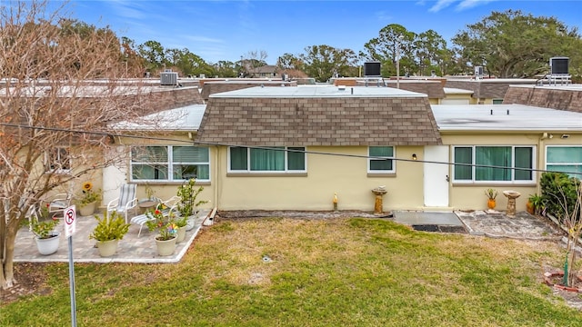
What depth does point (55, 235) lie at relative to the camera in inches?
396

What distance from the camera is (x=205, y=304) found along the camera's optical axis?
7.69 m

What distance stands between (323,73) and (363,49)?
790 centimetres

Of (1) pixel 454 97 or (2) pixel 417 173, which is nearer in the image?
(2) pixel 417 173

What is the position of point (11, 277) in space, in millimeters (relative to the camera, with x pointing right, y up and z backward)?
(-5274, -2152, -8359)

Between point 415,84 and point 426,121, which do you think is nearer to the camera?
point 426,121

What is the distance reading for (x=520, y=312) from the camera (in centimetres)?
732

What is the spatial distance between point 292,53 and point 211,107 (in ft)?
213

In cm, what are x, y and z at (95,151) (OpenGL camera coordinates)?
(-446, 28, -1012)

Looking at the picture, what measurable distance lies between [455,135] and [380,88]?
665 centimetres

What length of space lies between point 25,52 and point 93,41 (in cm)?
255

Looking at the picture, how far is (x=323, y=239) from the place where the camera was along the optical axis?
1105cm

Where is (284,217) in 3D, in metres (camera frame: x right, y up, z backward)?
(-0.20, -1.59, -13.01)

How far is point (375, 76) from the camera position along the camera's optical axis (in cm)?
2684

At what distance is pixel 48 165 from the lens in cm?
860

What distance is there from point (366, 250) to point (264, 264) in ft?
8.05

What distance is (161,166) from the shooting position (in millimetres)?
13531

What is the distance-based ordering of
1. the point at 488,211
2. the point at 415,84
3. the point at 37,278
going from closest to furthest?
the point at 37,278 → the point at 488,211 → the point at 415,84

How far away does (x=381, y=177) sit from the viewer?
1345cm

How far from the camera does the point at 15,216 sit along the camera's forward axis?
8.18 m

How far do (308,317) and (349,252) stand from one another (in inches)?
120

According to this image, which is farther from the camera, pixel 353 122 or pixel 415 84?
pixel 415 84

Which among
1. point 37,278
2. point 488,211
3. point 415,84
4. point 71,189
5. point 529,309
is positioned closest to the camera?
point 529,309
